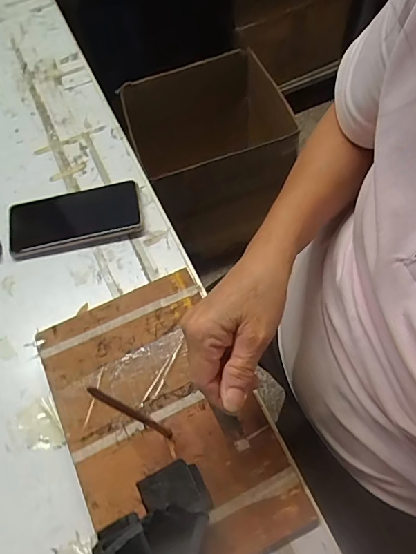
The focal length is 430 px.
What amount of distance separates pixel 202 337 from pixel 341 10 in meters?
1.340

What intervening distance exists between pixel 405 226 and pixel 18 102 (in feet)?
1.920

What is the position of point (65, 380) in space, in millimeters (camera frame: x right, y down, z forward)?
(-143, 104, 430)

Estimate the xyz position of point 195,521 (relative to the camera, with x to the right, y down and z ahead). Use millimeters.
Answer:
(-10, 201, 355)

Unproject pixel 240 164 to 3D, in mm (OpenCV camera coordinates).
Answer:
(77, -263, 1005)

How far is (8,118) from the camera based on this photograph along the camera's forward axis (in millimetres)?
615

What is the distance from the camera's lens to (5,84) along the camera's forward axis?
2.140 ft

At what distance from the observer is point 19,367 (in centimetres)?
45.5

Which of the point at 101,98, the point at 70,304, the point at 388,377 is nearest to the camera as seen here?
the point at 388,377

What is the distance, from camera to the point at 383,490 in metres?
0.393

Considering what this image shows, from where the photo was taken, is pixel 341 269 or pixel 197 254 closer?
pixel 341 269

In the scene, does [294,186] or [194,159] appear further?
[194,159]

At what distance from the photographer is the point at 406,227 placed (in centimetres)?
27.4

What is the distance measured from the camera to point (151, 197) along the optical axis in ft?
1.780

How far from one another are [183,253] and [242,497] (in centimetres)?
26.0

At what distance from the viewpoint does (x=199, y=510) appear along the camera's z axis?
0.373m

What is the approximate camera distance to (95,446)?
0.402 meters

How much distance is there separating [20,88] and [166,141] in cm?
56.1

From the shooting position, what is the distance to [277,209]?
0.342 m

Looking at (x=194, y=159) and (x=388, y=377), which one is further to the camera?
(x=194, y=159)

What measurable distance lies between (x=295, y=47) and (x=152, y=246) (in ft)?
3.470

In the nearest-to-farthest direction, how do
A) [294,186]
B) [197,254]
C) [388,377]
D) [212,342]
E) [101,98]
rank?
1. [212,342]
2. [388,377]
3. [294,186]
4. [101,98]
5. [197,254]

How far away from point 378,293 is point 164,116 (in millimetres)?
940
